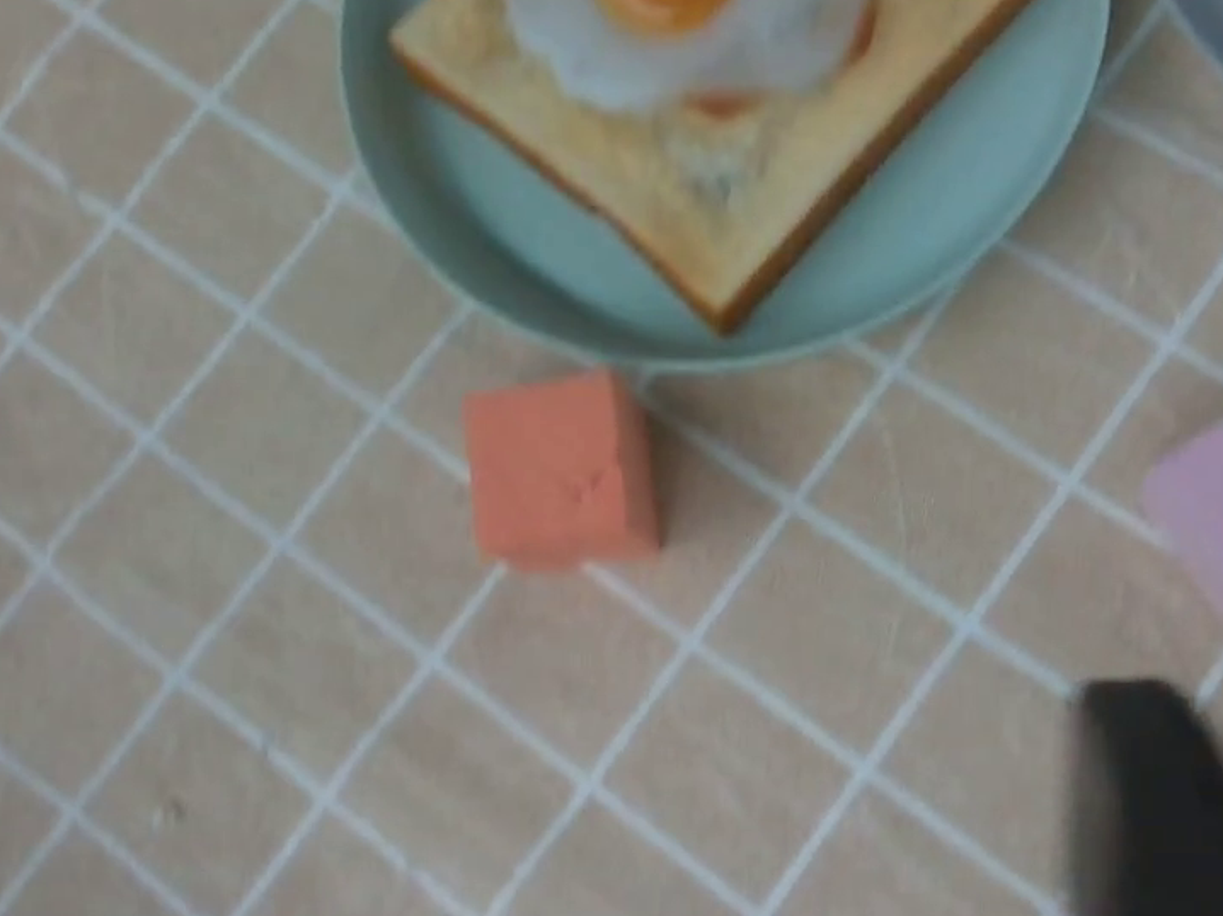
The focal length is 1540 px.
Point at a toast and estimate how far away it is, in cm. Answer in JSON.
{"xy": [717, 186], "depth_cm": 36.1}
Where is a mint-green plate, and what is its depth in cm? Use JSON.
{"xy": [520, 249], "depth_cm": 38.4}
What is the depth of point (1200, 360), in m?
0.35
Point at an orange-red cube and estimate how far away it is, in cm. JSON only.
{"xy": [551, 433], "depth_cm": 33.4}
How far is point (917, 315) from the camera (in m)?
0.36
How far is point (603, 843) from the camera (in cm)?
34.4
